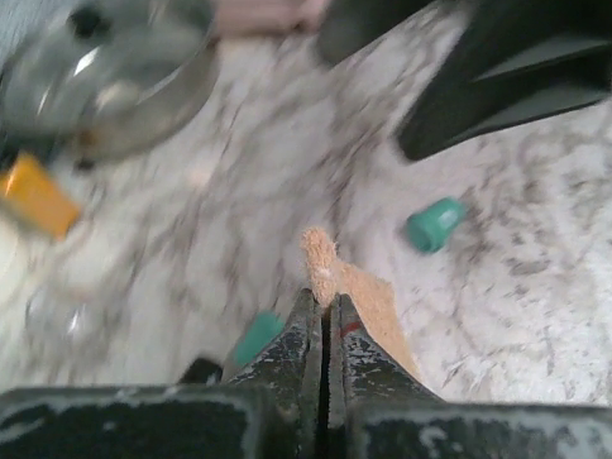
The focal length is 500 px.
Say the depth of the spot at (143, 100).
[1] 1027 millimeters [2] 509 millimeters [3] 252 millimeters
2
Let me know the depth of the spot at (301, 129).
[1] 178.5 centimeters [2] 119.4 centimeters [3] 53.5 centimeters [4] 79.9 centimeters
3
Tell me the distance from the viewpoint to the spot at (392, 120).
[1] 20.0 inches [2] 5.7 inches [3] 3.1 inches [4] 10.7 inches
1
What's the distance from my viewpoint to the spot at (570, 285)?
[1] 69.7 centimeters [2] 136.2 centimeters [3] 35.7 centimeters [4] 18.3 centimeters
3
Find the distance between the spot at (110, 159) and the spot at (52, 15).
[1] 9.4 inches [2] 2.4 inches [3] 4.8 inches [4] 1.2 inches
1
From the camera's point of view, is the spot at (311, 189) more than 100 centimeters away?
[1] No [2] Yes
1
